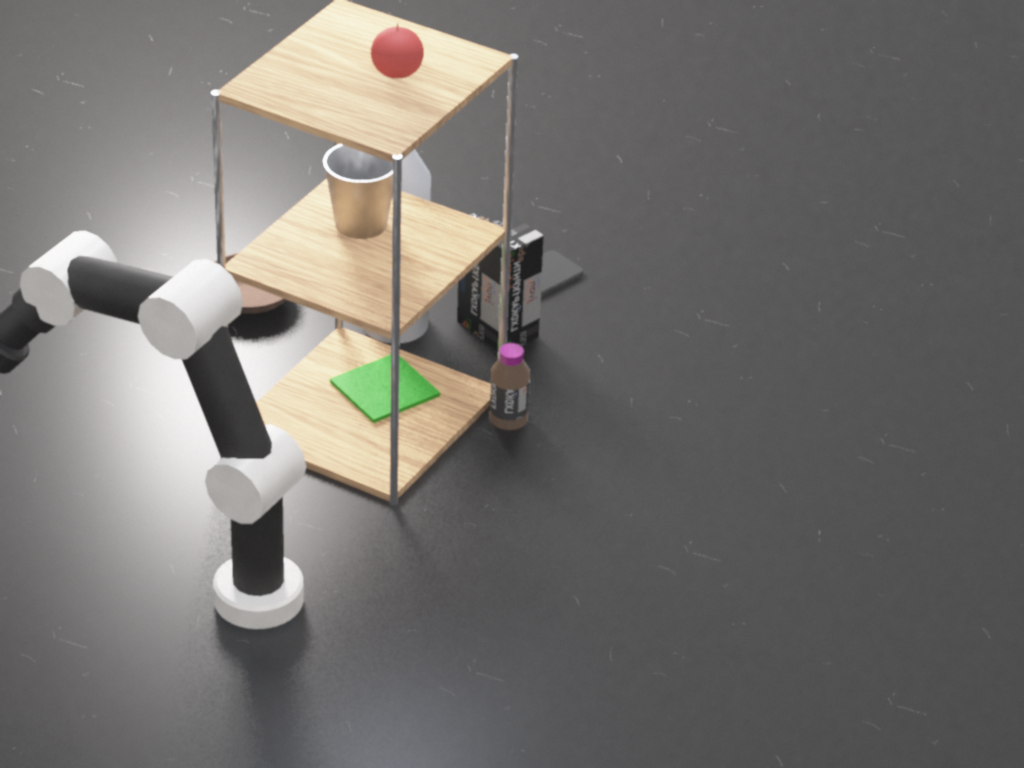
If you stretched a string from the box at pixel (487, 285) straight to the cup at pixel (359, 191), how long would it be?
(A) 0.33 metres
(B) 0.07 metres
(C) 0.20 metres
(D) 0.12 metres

(A)

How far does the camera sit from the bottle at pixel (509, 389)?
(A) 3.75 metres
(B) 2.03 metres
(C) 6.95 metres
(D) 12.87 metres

(A)

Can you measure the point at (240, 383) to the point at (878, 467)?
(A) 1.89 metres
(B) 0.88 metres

(B)

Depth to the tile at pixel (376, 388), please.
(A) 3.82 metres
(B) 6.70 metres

(A)

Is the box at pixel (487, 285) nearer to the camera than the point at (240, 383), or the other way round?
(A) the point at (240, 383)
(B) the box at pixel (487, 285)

(A)

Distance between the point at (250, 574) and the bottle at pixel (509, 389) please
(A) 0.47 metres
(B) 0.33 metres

(A)

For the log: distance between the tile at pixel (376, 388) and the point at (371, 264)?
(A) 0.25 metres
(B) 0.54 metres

(A)

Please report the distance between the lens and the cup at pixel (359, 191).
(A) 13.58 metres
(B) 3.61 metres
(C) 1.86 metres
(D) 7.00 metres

(B)

